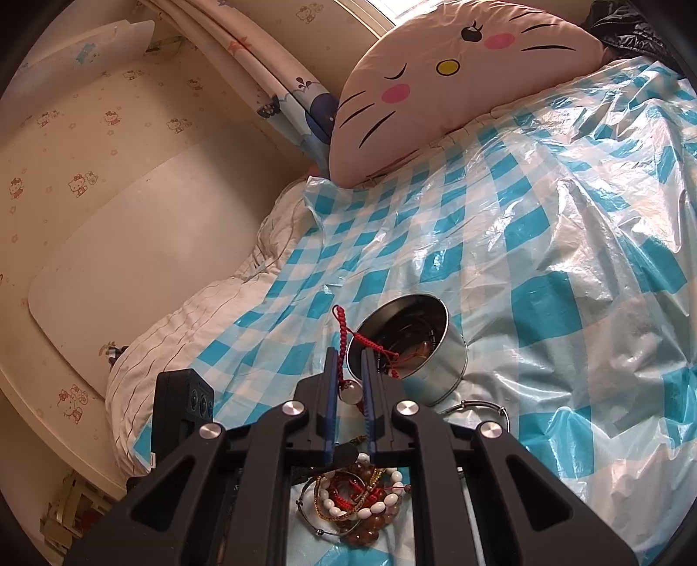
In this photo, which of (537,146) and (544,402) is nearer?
(544,402)

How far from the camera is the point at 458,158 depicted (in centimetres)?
56.9

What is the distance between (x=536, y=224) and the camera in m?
0.222

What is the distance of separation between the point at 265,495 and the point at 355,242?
1.917 ft

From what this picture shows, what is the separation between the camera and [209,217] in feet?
2.936

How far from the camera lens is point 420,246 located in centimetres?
37.5

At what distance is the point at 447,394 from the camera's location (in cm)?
19.4

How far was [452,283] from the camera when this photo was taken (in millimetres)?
275

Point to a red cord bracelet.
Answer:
[343,348]

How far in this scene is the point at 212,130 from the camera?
97.2 cm

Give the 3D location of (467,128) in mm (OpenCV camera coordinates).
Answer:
(340, -473, 615)

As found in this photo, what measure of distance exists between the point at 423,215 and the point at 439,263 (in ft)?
0.599

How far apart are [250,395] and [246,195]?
936 mm

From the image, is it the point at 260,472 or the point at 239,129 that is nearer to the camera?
the point at 260,472

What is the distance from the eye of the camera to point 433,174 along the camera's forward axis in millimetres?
602

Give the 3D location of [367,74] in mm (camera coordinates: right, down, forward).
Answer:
(60, -729, 675)

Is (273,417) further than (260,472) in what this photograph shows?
Yes

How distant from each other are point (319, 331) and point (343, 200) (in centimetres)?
55.1
